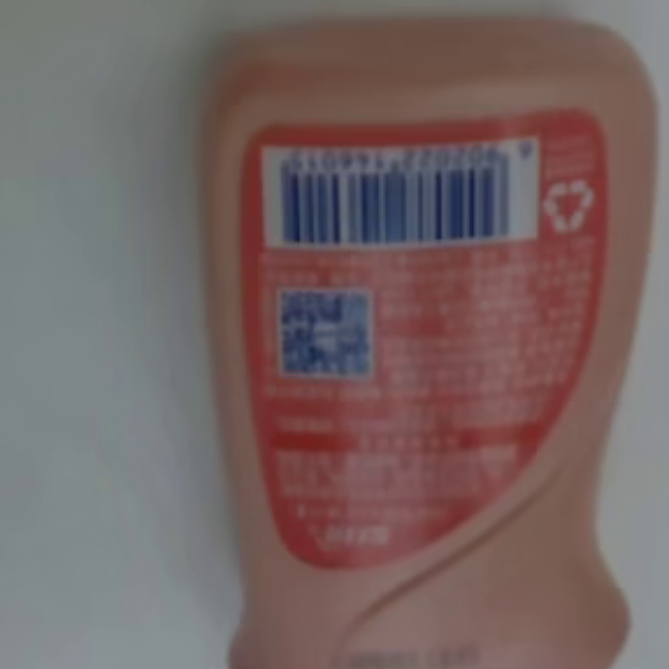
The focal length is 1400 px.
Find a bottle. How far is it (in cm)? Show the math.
Position in the image: (428, 193)
Edges: (217, 358), (626, 358)
Size in the image = 626 - 217 = 409 px
Actual size ≈ 4.7 cm
Depth = focal length · actual size / size in the image = 1400 · 4.7 / 409 = 16.1 cm
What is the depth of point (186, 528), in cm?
20.4
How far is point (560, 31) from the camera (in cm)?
17.2
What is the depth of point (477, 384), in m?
0.16
